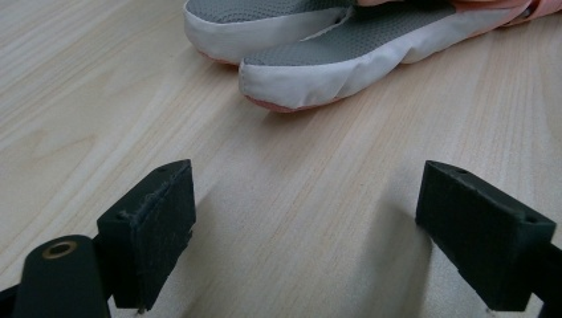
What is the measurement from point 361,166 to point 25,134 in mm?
138

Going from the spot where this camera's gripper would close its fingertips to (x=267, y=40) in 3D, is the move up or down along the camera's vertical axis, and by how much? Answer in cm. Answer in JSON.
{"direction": "up", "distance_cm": 5.5}

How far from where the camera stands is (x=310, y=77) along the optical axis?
0.102 meters

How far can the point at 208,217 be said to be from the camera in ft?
0.336

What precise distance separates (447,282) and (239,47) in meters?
0.115

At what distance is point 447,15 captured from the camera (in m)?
0.125

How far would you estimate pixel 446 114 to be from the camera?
0.125 m

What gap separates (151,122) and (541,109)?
6.76 inches

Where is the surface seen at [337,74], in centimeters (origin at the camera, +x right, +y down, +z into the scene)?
(2.1, -3.1, 10.6)

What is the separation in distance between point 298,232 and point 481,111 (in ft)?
0.324

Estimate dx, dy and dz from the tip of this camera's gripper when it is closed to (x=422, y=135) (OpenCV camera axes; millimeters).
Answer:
(49, -16, 8)

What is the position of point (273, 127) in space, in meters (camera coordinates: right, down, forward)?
(-0.003, -0.013, 0.121)

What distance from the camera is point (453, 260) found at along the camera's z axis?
0.077 metres

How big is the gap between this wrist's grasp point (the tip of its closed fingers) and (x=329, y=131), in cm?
2.2

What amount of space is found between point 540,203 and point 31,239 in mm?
184

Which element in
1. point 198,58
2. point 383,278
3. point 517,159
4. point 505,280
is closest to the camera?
point 505,280

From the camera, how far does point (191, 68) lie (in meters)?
0.137

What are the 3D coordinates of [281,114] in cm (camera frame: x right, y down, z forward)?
(0.1, -1.9, 12.4)

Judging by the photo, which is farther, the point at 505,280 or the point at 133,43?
the point at 133,43

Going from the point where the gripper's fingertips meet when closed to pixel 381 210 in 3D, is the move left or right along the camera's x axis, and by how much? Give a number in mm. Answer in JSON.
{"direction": "right", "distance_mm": 26}

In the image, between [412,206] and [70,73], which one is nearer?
[412,206]

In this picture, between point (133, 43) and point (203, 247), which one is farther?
point (133, 43)

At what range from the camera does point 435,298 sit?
91 millimetres

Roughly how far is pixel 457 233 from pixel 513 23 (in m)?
0.137

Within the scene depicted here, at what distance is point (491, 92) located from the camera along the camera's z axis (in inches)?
5.19

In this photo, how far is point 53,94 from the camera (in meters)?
0.129

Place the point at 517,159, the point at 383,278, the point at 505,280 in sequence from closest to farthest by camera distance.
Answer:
the point at 505,280 < the point at 383,278 < the point at 517,159
